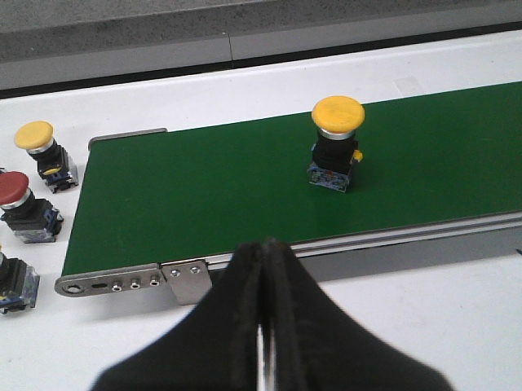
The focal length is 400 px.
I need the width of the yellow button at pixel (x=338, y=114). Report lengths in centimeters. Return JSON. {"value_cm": 4}
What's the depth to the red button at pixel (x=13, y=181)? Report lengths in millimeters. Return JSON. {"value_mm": 363}
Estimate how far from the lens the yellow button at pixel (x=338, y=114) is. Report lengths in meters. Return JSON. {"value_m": 0.29}
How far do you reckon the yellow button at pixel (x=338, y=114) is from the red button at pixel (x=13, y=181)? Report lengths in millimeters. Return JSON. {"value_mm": 293}
